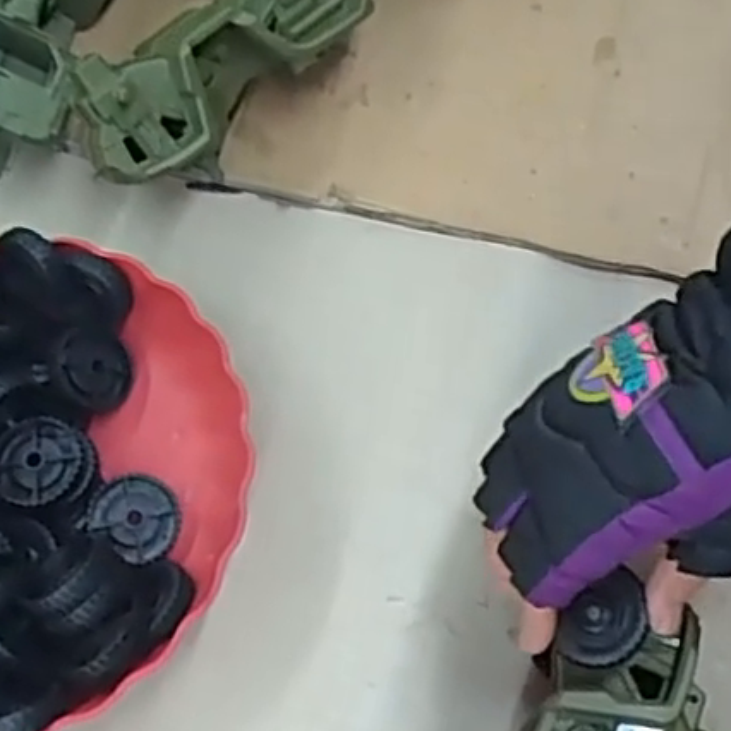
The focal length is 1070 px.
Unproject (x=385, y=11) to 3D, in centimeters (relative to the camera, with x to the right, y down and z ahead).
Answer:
(1.2, -21.5, 64.6)

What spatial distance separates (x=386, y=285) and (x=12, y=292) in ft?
0.649

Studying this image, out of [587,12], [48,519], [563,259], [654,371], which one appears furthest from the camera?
[587,12]

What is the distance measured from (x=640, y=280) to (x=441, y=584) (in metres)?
0.197

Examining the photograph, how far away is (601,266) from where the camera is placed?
22.73 inches

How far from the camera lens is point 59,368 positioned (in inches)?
21.47

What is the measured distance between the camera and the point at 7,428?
0.529 meters

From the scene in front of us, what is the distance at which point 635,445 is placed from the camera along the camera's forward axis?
1.227 feet

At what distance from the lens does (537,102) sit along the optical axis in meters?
0.615

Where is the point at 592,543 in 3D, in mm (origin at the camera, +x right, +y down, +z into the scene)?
(82, 64, 382)

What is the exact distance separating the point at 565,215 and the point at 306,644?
267 mm

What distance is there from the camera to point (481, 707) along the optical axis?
1.638 feet

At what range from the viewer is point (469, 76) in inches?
24.71

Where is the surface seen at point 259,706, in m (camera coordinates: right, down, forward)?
(-0.049, 0.157, 0.495)

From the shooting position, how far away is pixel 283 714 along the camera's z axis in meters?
0.495

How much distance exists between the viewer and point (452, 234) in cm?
59.1

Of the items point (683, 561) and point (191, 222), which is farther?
point (191, 222)

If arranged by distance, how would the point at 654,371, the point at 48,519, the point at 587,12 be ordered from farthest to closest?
1. the point at 587,12
2. the point at 48,519
3. the point at 654,371

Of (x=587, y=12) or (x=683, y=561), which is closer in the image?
(x=683, y=561)

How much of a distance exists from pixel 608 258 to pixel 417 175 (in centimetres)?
11.6

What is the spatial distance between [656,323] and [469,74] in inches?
10.79

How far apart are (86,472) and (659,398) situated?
0.284 meters

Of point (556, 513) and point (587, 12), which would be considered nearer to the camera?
point (556, 513)
